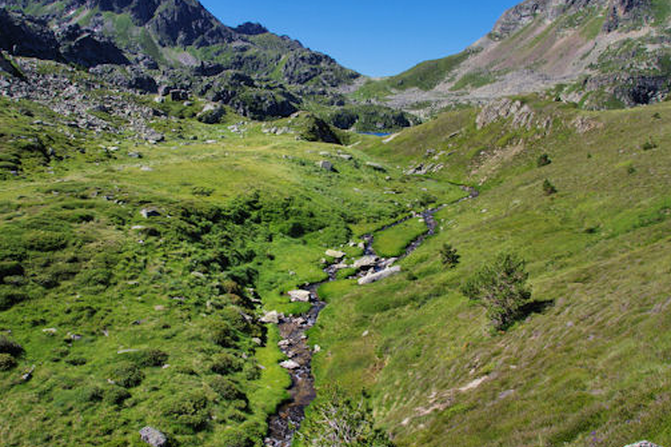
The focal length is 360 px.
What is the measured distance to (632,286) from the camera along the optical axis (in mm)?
23586

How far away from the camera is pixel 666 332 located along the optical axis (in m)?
16.7

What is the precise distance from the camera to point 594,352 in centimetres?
1835

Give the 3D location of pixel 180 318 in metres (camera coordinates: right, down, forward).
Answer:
(-16.20, 9.94, 36.85)

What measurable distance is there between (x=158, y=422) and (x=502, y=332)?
25.7 m

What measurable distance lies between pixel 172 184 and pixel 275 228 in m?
26.1

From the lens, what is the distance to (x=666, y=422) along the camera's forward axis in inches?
409

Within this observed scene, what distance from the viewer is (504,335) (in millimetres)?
26714

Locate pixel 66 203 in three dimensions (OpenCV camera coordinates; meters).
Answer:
(-39.84, -2.88, 51.90)

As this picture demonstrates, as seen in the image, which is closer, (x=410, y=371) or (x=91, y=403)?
(x=91, y=403)

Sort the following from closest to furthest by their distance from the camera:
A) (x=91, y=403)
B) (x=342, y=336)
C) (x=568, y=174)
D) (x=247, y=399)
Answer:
(x=91, y=403) < (x=247, y=399) < (x=342, y=336) < (x=568, y=174)

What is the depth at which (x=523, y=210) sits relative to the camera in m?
59.8

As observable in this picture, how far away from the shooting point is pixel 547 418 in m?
14.1

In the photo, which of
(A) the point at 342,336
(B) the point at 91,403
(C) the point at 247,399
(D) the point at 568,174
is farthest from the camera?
(D) the point at 568,174

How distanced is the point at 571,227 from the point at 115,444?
51938 millimetres

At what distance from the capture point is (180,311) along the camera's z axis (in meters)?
37.9

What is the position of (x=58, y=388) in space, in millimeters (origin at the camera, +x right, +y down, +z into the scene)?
(-19768, 11801, 24785)

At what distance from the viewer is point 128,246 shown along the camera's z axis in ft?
153

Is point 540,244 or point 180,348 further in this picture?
point 540,244

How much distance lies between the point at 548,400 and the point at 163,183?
7918 centimetres

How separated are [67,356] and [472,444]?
1199 inches

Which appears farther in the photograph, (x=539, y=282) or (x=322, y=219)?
(x=322, y=219)

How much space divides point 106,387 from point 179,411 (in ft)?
18.8
